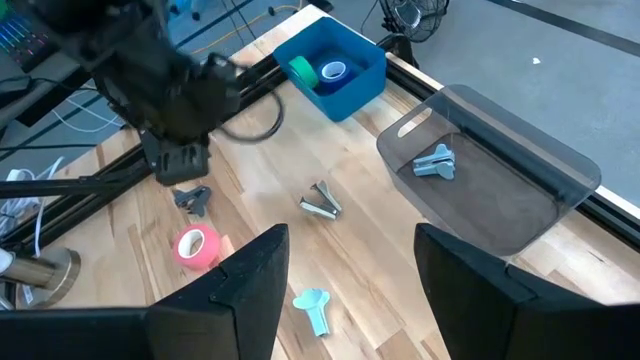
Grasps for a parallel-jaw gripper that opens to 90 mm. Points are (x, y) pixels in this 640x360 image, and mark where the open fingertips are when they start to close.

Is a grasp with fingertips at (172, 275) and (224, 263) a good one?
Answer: No

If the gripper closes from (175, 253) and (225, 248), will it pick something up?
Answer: Yes

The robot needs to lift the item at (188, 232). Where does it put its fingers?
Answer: [[183, 274], [216, 224]]

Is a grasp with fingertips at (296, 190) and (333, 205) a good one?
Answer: No

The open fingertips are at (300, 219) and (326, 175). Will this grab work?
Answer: Yes

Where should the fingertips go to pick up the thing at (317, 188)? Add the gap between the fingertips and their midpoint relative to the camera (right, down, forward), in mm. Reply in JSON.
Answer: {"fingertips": [[299, 216], [339, 191]], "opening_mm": 66, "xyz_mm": [-10, 31, 462]}

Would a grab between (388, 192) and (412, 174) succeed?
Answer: Yes

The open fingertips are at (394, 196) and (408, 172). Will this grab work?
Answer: Yes

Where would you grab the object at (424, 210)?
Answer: [[413, 223], [440, 205]]

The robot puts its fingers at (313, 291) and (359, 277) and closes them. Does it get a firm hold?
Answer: No

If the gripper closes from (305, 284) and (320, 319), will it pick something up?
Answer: No

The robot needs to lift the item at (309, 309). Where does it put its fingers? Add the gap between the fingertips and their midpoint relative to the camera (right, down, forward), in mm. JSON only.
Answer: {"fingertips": [[290, 312], [335, 306]], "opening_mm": 57, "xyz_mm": [-16, 152, 386]}

